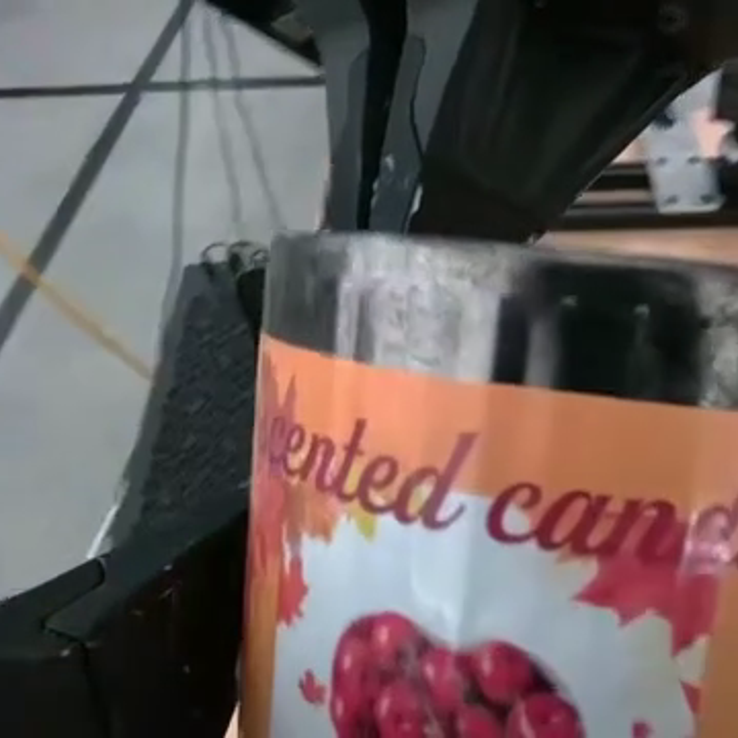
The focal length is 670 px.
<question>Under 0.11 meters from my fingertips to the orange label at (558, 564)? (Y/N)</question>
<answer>Y</answer>
